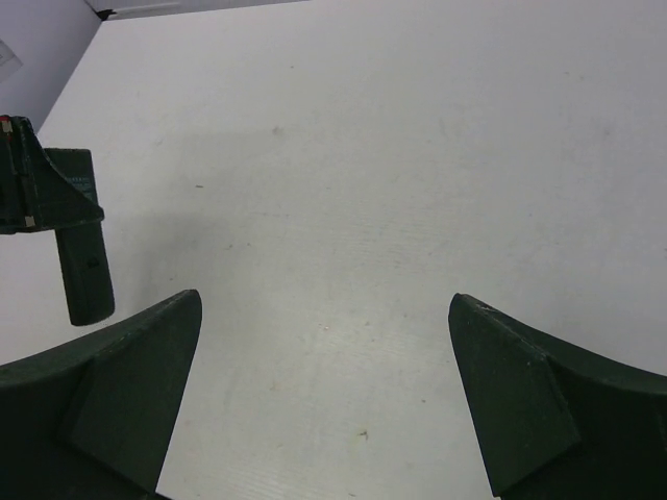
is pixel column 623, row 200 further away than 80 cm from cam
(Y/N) N
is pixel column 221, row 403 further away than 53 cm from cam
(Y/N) N
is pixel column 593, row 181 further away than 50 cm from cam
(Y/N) N
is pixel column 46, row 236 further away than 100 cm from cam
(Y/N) N
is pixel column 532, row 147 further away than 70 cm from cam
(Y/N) N
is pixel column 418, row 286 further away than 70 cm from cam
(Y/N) N
